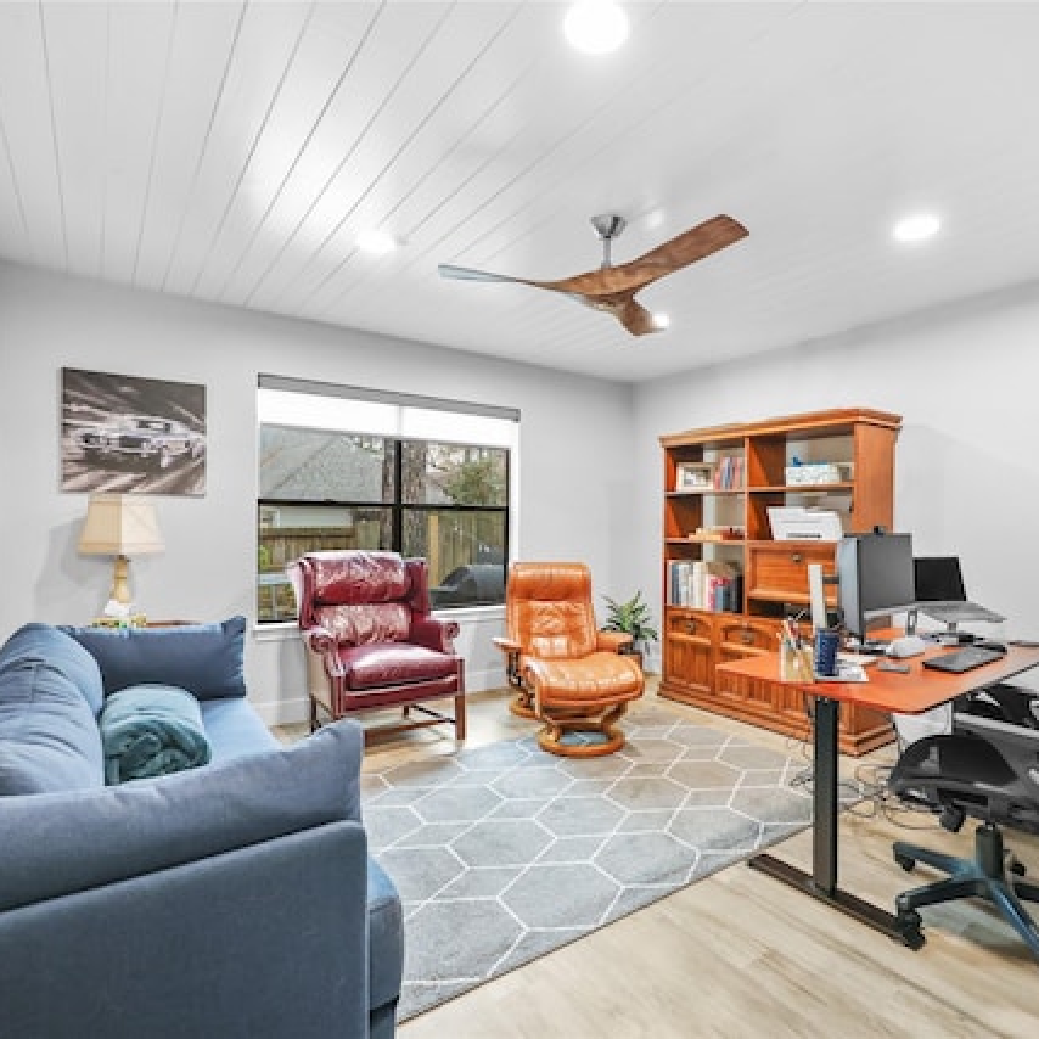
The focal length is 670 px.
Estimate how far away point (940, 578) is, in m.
3.279
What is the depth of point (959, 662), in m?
2.580
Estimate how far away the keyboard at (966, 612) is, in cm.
299.4
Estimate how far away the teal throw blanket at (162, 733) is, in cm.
172.5
